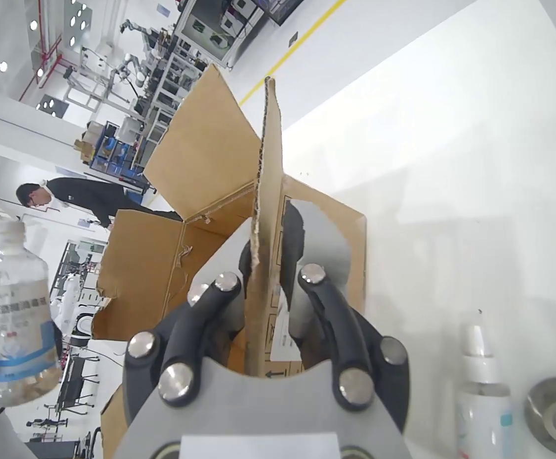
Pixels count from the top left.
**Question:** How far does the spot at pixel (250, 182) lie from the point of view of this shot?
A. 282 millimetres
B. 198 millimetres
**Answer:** A

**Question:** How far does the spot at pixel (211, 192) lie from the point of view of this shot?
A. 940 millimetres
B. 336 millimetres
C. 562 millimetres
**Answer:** B

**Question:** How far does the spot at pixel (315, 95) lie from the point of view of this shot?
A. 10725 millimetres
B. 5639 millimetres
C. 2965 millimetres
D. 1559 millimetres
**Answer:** D

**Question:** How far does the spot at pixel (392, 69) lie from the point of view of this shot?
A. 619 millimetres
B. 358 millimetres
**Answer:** B

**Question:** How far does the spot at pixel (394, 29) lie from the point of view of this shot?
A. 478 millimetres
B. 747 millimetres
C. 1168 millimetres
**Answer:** C

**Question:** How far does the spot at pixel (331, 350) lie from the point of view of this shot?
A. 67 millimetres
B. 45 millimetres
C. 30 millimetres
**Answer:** A

